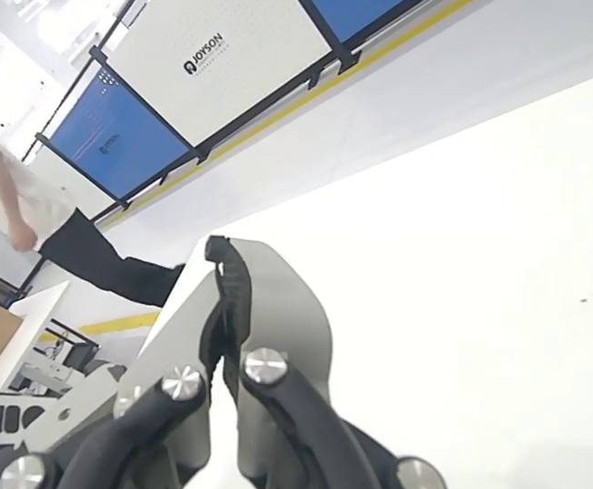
Let me know the depth of point (228,231). In m, please. Just the number.
0.69
Let me know the depth of point (182,136). In m, please. Just the number.
3.19
Let me know the depth of point (135,324). In m, please. Just the number.
2.19
Let me know the depth of point (326,24). In m, please. Just the number.
2.40
Let me know the depth of point (457,202). In m, please. Just the number.
0.41
